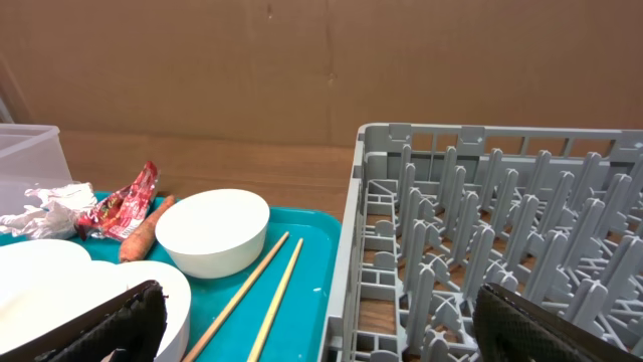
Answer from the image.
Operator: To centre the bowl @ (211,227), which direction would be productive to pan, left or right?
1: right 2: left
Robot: 2
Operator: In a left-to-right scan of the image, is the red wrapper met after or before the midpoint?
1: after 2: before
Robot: 2
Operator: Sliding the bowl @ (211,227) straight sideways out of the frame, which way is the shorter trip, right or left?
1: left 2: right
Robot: 1
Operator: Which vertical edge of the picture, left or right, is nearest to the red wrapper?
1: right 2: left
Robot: 2
